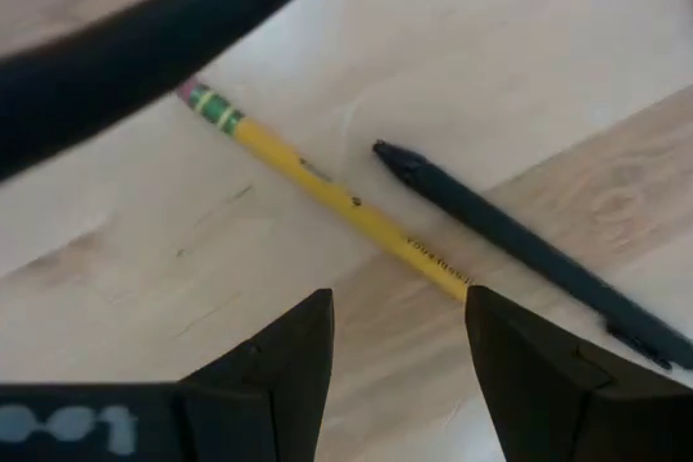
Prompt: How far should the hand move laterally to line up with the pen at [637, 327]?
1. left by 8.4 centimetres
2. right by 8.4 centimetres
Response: 2.

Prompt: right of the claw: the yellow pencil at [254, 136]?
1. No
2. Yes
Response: 1.

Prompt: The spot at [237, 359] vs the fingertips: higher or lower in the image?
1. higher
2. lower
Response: 2.

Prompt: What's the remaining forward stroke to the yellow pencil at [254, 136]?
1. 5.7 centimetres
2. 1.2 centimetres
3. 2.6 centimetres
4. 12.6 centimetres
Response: 3.

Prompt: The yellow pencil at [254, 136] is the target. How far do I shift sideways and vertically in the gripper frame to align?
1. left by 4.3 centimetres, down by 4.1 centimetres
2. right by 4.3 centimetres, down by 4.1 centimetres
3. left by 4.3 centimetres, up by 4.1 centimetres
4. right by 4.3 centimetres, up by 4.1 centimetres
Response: 3.

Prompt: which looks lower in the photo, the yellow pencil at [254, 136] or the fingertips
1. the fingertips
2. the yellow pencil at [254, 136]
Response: 1.

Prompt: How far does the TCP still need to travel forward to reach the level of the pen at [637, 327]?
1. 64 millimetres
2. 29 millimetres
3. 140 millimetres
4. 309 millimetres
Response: 2.

